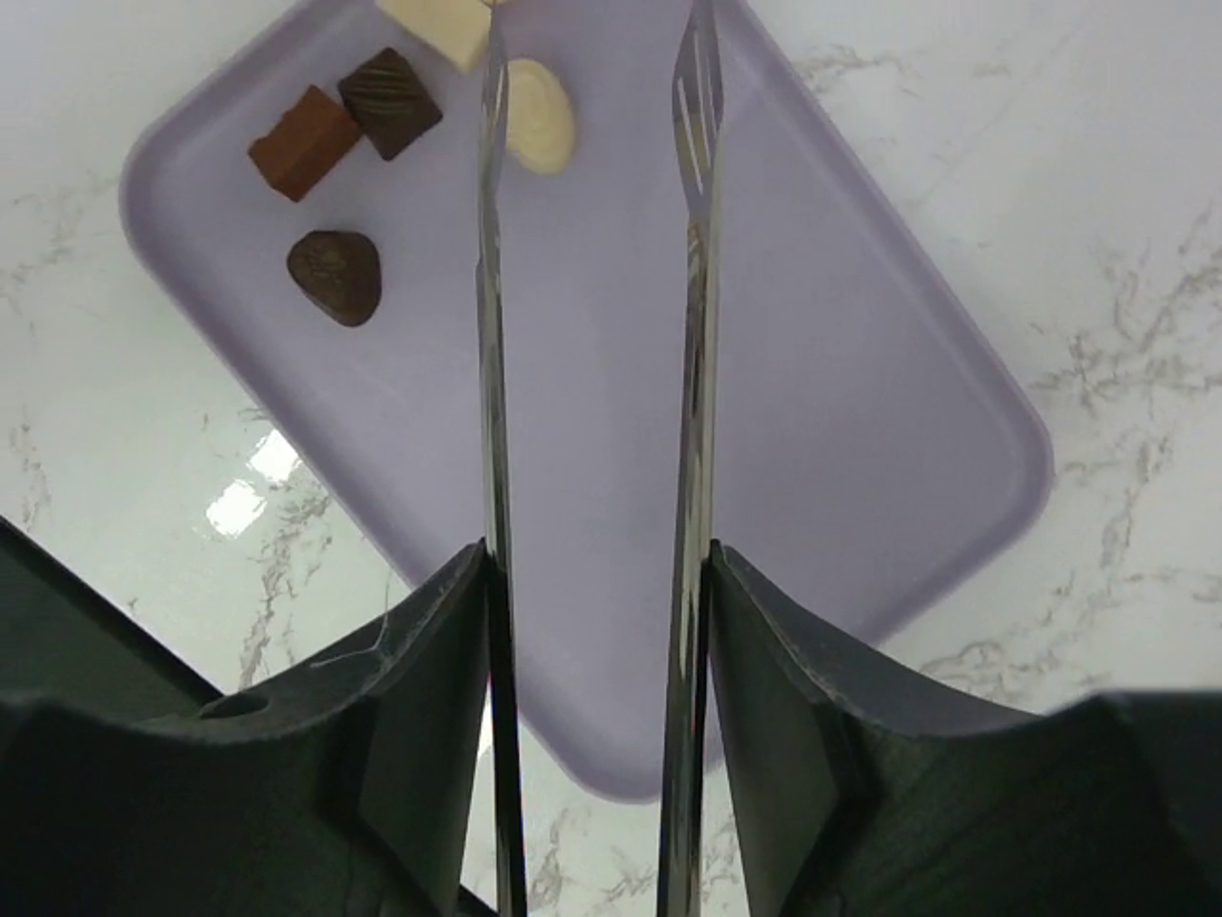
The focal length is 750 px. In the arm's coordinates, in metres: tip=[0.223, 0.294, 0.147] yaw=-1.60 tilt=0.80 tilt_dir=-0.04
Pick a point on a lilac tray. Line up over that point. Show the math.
Lilac tray: pixel (884, 453)
Spot straight below the gripper: (594, 492)
Error right in the image ~ 0.111 m
Error up in the image ~ 0.014 m
Image right, in the arm's axes = (cos(yaw), sin(yaw)) = (cos(-1.60), sin(-1.60)) = (-0.029, -1.000)
Image up, in the arm's axes = (-sin(yaw), cos(yaw)) = (1.000, -0.029)
Move = error right * image right + error up * image up = 0.111 * (-0.029, -1.000) + 0.014 * (1.000, -0.029) = (0.011, -0.111) m
Target = tip + move = (0.223, 0.294) + (0.011, -0.111) = (0.234, 0.183) m
Length of the move = sqrt(0.011**2 + (-0.111)**2) = 0.112 m
Already lined up (within 0.02 m)? 0.112 >= 0.02, so no
